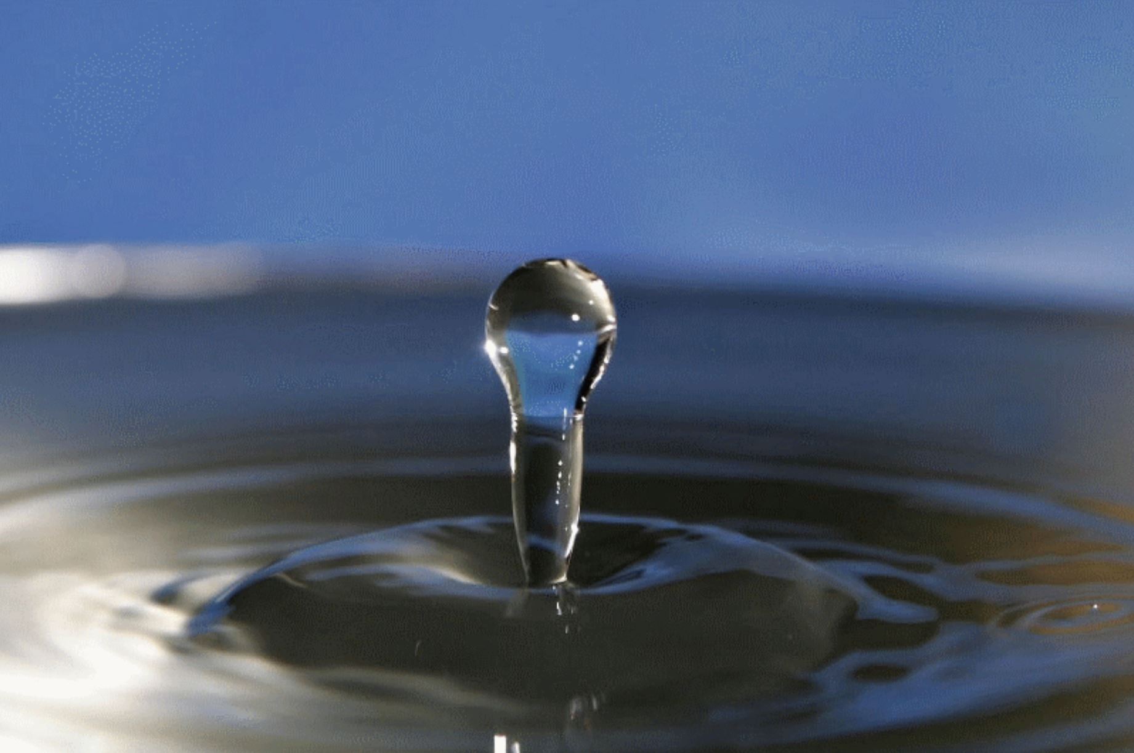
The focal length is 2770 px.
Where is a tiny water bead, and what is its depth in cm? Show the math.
Position in the image: (548, 397)
Endpoints: (541, 585), (552, 258)
Apparent size = √((552 − 541)² + (585 − 258)²) = 327 px
Actual size ≈ 1.4 cm
Distance = focal length × actual size / apparent size = 2770 × 1.4 / 327 = 11.9 cm
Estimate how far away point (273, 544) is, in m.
0.129
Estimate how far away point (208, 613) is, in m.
0.118
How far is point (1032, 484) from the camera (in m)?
0.144
